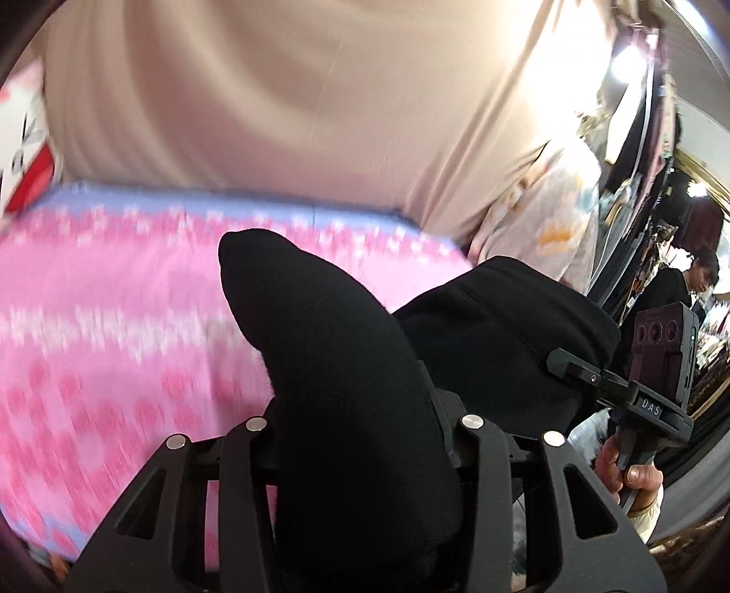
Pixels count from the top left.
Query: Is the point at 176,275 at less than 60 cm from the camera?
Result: Yes.
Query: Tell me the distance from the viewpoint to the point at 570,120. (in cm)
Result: Depth: 59.2 cm.
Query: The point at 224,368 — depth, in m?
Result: I'd estimate 0.277 m.
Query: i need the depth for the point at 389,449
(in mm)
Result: I'd estimate 59 mm.
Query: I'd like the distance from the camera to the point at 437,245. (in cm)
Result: Maybe 83.0 cm.
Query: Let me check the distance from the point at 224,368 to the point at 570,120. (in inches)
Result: About 43.5 in apart.
